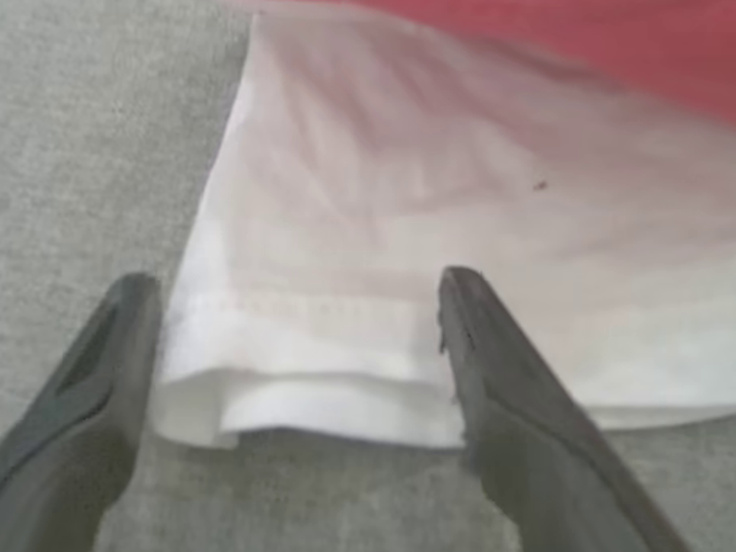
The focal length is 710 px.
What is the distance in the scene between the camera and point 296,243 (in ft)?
0.395

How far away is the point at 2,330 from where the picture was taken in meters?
0.112

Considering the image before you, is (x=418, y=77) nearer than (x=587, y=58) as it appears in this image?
No

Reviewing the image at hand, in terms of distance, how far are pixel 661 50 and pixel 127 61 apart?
0.103 m

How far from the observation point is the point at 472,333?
3.79 inches

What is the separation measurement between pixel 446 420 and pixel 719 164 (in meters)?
0.068

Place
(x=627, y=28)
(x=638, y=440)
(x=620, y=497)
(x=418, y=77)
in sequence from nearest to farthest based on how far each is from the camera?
(x=620, y=497)
(x=627, y=28)
(x=638, y=440)
(x=418, y=77)

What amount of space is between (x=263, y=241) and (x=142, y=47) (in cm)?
6.1

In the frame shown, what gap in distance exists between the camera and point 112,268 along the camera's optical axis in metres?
0.120

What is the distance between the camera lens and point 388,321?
0.381 feet

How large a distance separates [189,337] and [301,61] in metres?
0.062

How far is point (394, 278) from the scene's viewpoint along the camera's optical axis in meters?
0.121

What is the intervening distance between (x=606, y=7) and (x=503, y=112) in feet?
0.140

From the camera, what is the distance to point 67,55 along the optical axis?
0.472 ft

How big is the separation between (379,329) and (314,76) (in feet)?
0.176

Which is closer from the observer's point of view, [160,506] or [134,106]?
[160,506]

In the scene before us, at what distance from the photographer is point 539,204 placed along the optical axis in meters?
0.130

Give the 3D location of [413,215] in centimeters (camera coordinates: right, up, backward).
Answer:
(0.8, 1.1, -12.7)

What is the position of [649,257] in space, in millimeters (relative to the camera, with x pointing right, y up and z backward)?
(48, 3, -126)

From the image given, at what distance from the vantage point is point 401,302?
118 mm

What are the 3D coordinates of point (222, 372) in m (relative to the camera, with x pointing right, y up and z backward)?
(-0.021, -0.014, -0.105)

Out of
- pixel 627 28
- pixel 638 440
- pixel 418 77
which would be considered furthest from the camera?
pixel 418 77

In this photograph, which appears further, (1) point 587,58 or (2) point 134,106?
(2) point 134,106
